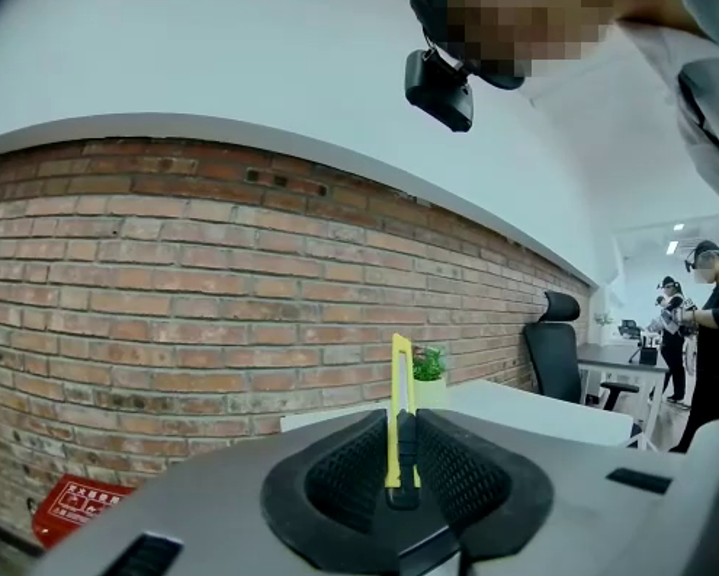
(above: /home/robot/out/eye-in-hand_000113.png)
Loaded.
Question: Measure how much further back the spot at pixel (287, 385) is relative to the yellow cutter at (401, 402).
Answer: approximately 0.442 metres

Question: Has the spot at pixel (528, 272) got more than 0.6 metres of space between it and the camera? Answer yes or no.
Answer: yes

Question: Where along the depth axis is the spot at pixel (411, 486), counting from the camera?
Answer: approximately 0.082 metres

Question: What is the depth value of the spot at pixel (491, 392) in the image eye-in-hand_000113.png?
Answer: approximately 0.660 metres

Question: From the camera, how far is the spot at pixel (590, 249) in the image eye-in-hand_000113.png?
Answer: approximately 1.442 metres

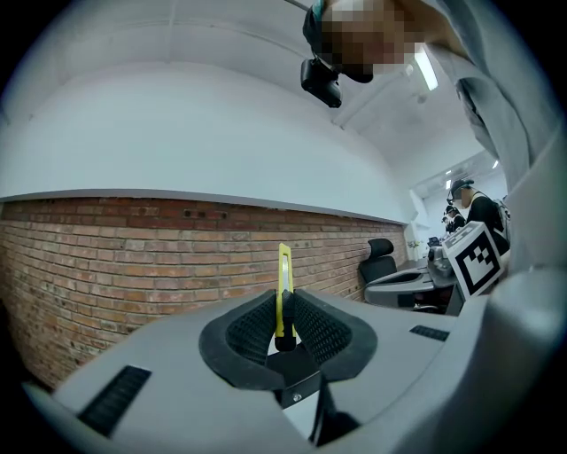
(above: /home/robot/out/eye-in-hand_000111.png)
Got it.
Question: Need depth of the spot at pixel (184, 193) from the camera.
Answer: approximately 0.542 metres

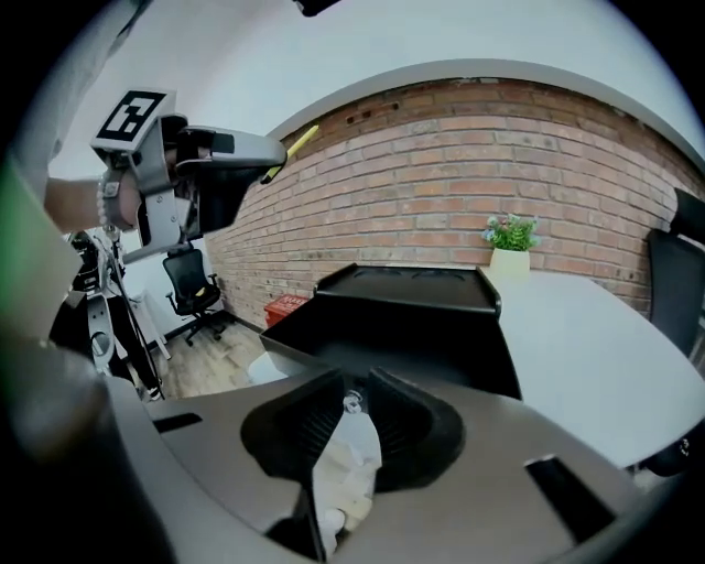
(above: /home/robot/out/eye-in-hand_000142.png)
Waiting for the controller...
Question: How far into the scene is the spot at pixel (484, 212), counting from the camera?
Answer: approximately 0.453 metres

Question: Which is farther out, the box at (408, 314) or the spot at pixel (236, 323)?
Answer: the spot at pixel (236, 323)

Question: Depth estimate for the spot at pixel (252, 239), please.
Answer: approximately 1.182 metres

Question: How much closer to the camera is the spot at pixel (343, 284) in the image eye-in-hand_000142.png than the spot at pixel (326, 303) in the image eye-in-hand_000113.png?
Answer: 0.359 metres

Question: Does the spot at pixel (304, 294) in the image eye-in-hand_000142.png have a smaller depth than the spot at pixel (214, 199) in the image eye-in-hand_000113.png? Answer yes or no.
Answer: no

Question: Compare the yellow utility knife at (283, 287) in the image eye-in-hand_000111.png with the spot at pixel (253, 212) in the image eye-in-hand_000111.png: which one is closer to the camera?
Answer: the yellow utility knife at (283, 287) in the image eye-in-hand_000111.png

